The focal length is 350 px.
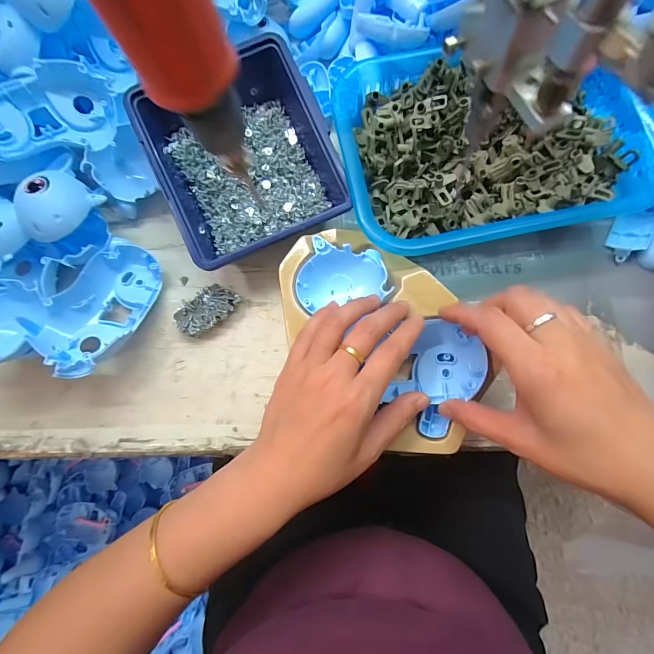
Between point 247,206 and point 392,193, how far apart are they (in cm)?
13.6

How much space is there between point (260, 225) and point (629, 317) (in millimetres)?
345

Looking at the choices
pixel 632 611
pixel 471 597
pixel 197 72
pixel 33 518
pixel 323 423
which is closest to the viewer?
pixel 197 72

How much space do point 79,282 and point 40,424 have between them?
0.442 ft

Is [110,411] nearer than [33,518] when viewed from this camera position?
Yes

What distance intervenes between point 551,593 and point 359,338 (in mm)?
1070

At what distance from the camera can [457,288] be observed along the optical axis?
0.328 metres

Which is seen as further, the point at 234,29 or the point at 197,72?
the point at 234,29

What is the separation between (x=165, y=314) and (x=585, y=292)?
0.390 metres

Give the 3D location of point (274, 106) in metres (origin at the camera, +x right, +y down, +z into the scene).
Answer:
(-0.050, -0.213, 0.335)

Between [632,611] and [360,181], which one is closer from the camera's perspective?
[360,181]

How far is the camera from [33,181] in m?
0.287

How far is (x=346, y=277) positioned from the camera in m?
0.302

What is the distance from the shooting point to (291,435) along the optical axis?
8.50 inches

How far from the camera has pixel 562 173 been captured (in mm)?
294

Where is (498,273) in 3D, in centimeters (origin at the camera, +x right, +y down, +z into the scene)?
(16.1, -5.1, 32.8)

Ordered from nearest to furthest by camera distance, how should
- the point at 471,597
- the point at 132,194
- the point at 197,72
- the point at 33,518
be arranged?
the point at 197,72
the point at 471,597
the point at 132,194
the point at 33,518

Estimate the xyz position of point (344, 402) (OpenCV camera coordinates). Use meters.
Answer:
(0.011, 0.046, 0.212)

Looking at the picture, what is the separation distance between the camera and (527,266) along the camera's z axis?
0.326m

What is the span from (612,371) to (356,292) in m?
0.183

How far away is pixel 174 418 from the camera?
12.14 inches

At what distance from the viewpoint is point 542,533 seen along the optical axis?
0.894 meters

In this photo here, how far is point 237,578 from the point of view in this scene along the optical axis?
39.1cm
